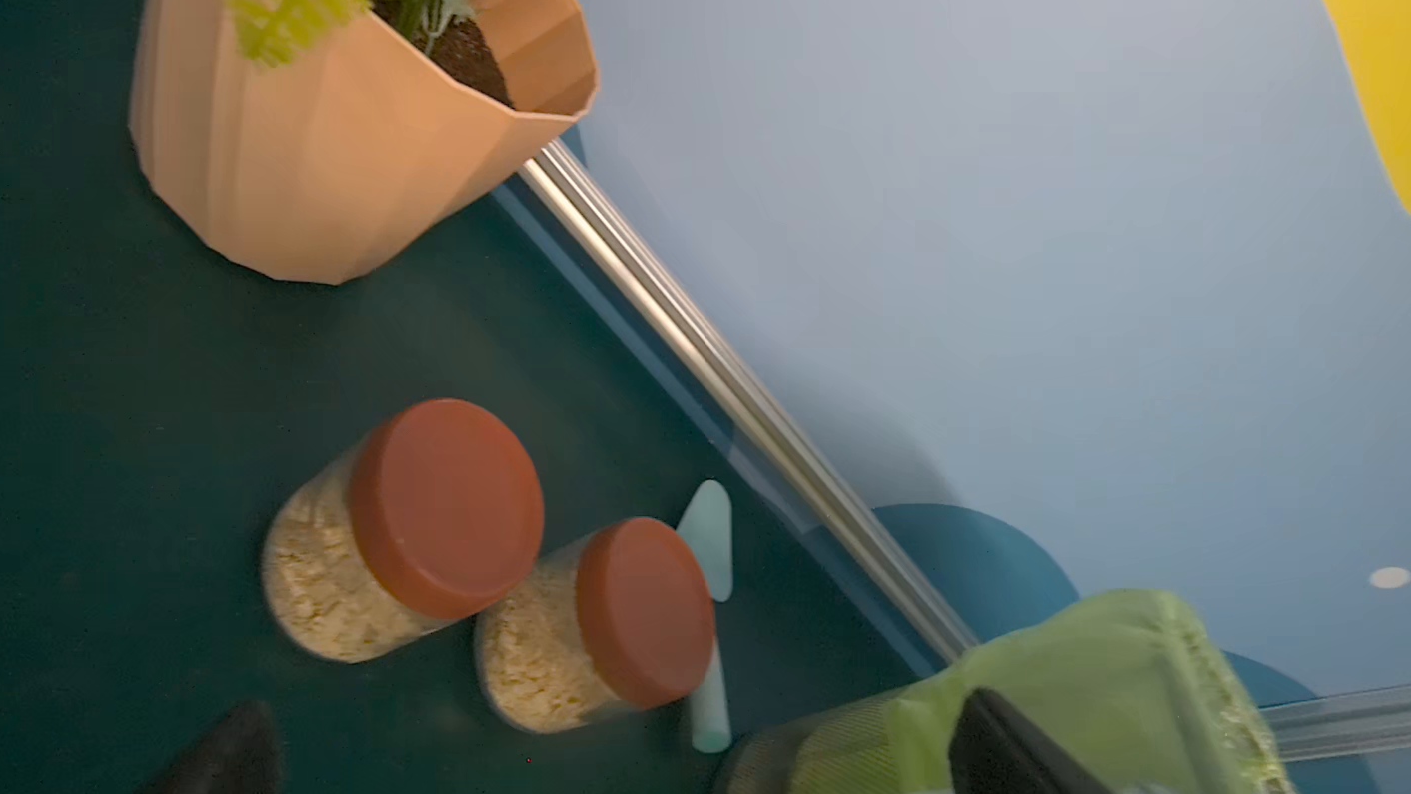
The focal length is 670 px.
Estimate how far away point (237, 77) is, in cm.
26.3
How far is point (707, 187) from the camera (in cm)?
50.3
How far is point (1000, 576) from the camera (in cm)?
65.6
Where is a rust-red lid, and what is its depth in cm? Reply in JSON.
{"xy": [444, 490], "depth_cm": 25.9}
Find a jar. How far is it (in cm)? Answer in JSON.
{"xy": [404, 540], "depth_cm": 23.8}
